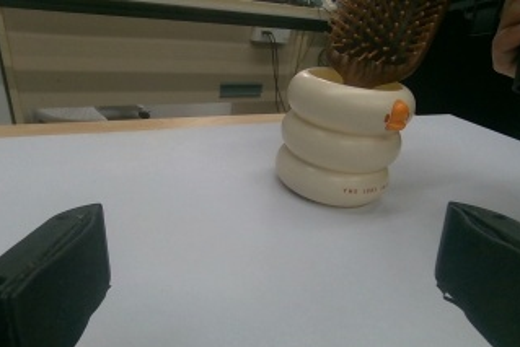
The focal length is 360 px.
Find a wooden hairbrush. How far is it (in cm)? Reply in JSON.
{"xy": [383, 31], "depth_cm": 27.2}
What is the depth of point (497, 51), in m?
0.26
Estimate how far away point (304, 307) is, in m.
0.20
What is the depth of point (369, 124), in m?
0.26
